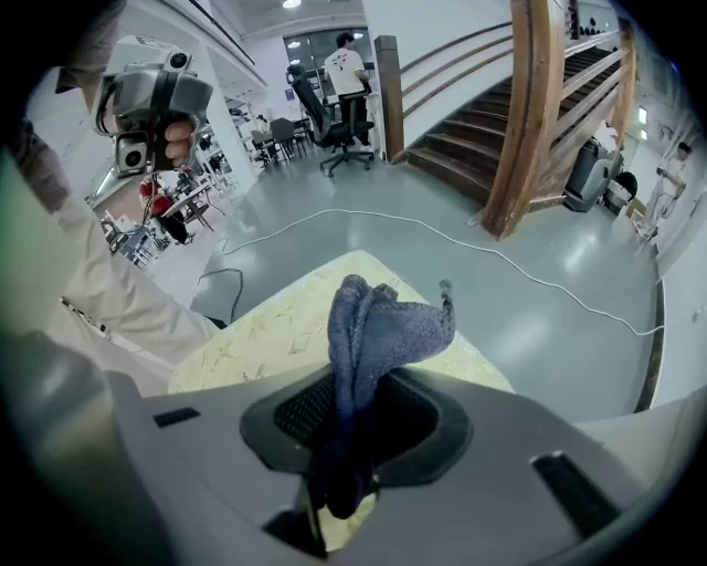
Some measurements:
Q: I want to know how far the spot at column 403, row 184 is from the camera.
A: 122.0 cm
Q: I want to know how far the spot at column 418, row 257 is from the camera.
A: 75.1 cm
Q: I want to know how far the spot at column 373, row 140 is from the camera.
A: 173.2 cm
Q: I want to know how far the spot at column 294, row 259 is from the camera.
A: 87.8 cm
